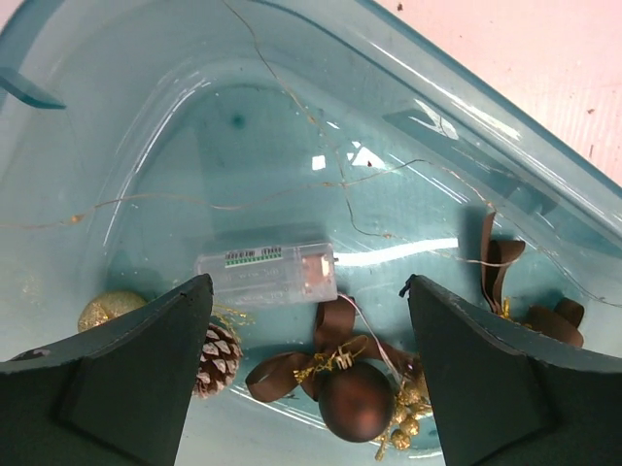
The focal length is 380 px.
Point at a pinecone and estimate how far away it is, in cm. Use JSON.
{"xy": [221, 354], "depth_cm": 21.7}
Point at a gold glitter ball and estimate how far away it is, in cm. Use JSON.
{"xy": [409, 426], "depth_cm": 25.7}
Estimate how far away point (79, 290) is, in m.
0.228
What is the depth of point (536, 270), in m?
0.244
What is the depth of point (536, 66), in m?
0.197
